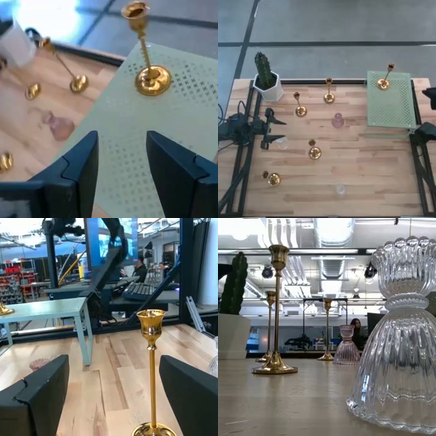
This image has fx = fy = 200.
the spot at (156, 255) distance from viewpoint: 3.694 m
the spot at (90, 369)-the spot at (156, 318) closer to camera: The spot at (156, 318)
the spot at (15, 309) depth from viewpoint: 0.605 m
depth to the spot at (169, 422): 0.341 m
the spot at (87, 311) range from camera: 0.706 m
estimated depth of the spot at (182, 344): 0.626 m
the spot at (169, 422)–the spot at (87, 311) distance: 0.465 m
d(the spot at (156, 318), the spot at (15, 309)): 0.528 m
